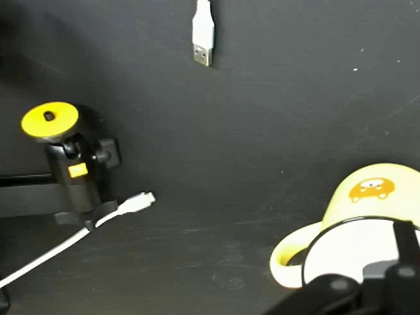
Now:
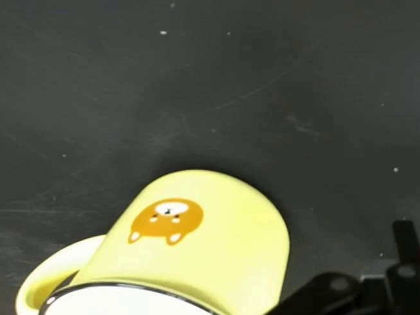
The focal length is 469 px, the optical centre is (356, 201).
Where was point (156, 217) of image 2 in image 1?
[364, 188]
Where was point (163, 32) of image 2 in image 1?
[355, 69]
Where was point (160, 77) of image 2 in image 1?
[352, 100]
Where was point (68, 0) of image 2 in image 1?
[296, 60]
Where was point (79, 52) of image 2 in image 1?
[300, 93]
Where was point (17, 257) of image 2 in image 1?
[239, 263]
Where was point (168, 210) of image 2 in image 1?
[371, 184]
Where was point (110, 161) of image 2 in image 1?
[313, 170]
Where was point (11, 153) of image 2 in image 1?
[246, 176]
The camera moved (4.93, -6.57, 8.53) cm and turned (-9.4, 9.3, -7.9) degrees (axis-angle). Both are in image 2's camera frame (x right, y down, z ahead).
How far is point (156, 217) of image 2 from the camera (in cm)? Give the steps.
In image 1: (364, 188)
Lens distortion: small
With the camera's turn undone = (364, 188) rotated by (9.4, -9.3, 7.9) degrees = (294, 105)
Disparity in x = 294 - 156 = 138 px
Pixels from centre = 294 - 356 = -62 px
Depth = (focal length * move right - pixels from centre * move ahead) / disparity = (469 * 4.93 - (-62) * 8.53) / 138 = (2312.17 - (-528.86)) / 138 = 2841.03 / 138 = 20.6 cm
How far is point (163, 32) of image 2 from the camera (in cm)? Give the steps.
In image 1: (355, 69)
Lens distortion: small
With the camera's turn undone = (355, 69) rotated by (9.4, -9.3, 7.9) degrees = (301, -25)
Disparity in x = 301 - 163 = 138 px
Pixels from centre = 301 - 356 = -55 px
Depth = (focal length * move right - pixels from centre * move ahead) / disparity = (469 * 4.93 - (-55) * 8.53) / 138 = (2312.17 - (-469.15)) / 138 = 2781.32 / 138 = 20.2 cm
